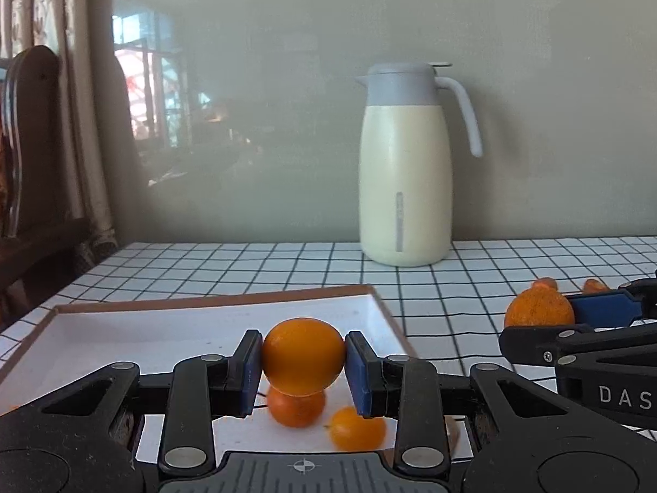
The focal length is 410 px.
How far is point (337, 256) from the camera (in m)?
0.600
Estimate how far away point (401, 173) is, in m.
0.504
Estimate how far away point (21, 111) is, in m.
0.543
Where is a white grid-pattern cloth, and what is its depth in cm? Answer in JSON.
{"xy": [450, 305], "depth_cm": 43.4}
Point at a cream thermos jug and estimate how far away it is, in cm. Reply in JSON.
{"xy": [405, 161], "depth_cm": 49.9}
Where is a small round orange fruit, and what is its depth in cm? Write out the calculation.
Position in the image: (303, 351)
Endpoints: (303, 317), (303, 396)
Size in the image = 396 - 317 = 79 px
True size: about 2.8 cm
Depth = focal length * true size / size in the image = 410 * 2.8 / 79 = 14.5 cm
